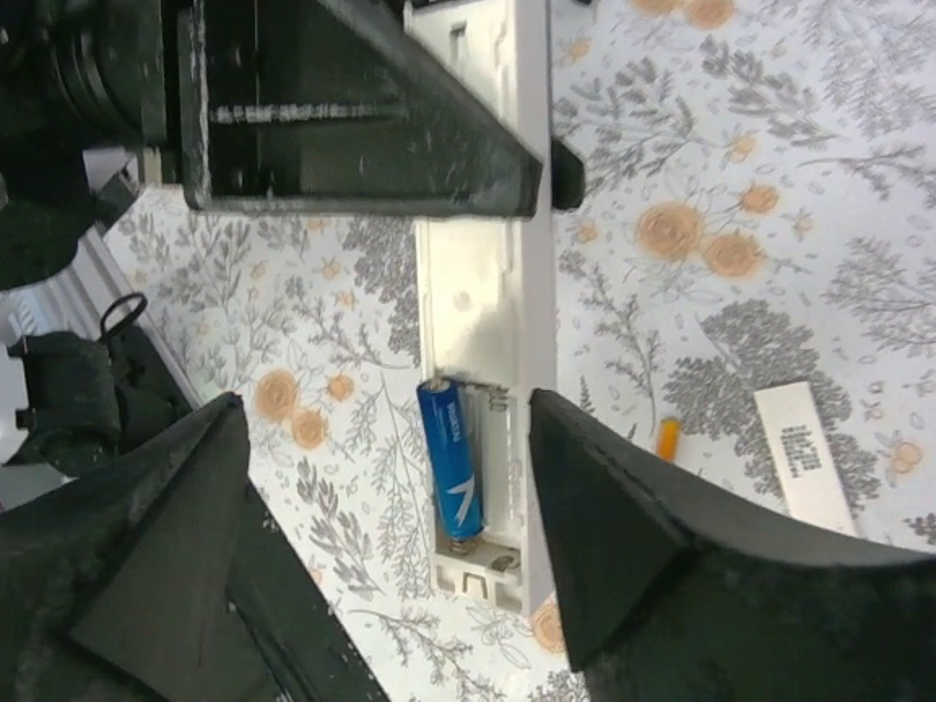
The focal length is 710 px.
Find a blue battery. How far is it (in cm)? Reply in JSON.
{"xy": [439, 392], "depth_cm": 17.1}
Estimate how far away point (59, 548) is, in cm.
7.0
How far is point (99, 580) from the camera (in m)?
0.075
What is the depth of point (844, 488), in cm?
37.5
